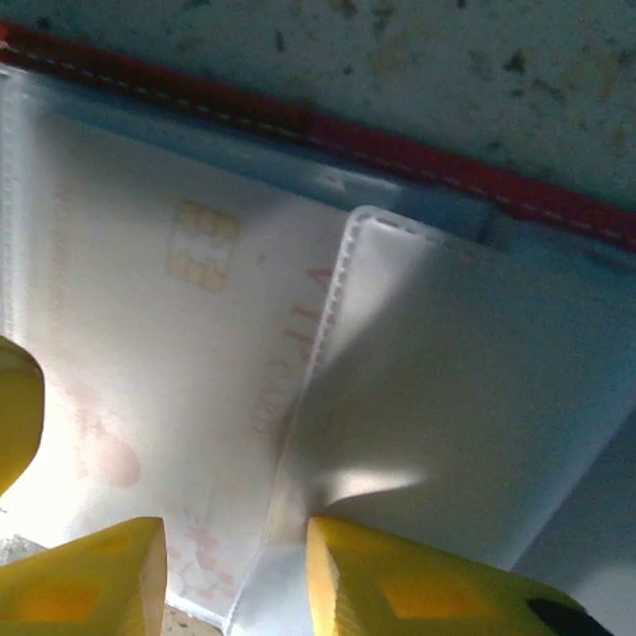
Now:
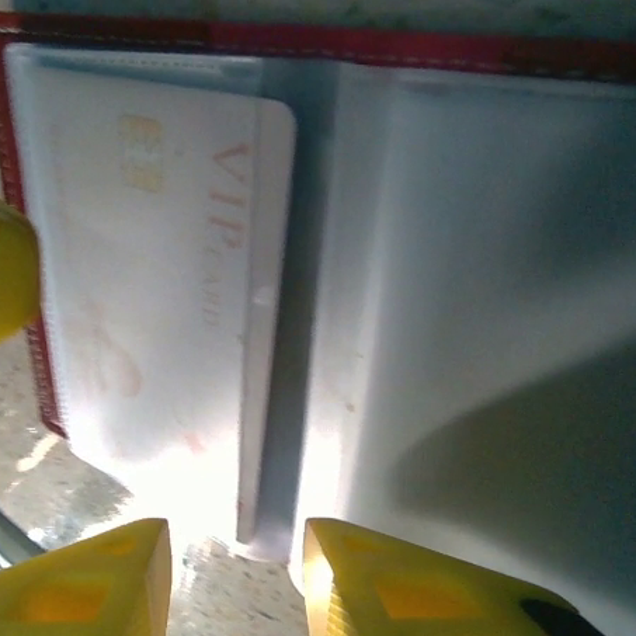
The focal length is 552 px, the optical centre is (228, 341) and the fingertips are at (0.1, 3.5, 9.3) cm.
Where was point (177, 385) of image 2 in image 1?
[193, 483]
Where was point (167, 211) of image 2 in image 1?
[226, 312]
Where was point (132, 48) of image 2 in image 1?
[194, 118]
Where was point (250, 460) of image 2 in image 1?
[272, 557]
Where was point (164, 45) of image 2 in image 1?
[241, 124]
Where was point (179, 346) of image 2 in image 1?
[209, 448]
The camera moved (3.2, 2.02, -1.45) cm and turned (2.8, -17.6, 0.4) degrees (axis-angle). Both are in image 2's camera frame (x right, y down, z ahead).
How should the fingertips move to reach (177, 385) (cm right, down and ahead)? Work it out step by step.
Same point in image 1: (193, 483)
Lens distortion: small
Without the rotation = (193, 483) rotated by (-2.8, 17.6, -0.4) degrees = (367, 517)
Parallax in x = 367 - 177 = 190 px
Pixels from centre = 367 - 228 = 139 px
Depth = (focal length * move right - pixels from centre * move ahead) / parallax = (552 * 3.2 - 139 * (-1.45)) / 190 = (1766.4 - (-201.55)) / 190 = 1967.95 / 190 = 10.4 cm
Right of the camera = (x - centre x) * depth / focal length = (177 - 228) * 10.4 / 552 = -1.0 cm
Down from the camera = (y - centre y) * depth / focal length = (385 - 341) * 10.4 / 552 = 0.8 cm
From the fingertips = (right, down, depth) - fingertips = (-1.0, 0.8, 10.4) - (0.1, 3.5, 9.3) = (-1.1, -2.7, 1.1) cm
Between the fingers? no
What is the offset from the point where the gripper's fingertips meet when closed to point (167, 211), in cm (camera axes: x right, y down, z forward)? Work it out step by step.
Same point in image 1: (226, 312)
Lens distortion: small
Without the rotation = (226, 312) rotated by (-2.8, 17.6, -0.4) degrees = (401, 338)
Parallax in x = 401 - 167 = 234 px
Pixels from centre = 401 - 228 = 173 px
Depth = (focal length * move right - pixels from centre * move ahead) / parallax = (552 * 3.2 - 173 * (-1.45)) / 234 = (1766.4 - (-250.85)) / 234 = 2017.25 / 234 = 8.6 cm
Right of the camera = (x - centre x) * depth / focal length = (167 - 228) * 8.6 / 552 = -1.0 cm
Down from the camera = (y - centre y) * depth / focal length = (211 - 341) * 8.6 / 552 = -2.0 cm
From the fingertips = (right, down, depth) - fingertips = (-1.0, -2.0, 8.6) - (0.1, 3.5, 9.3) = (-1.1, -5.5, -0.7) cm
Between the fingers? no
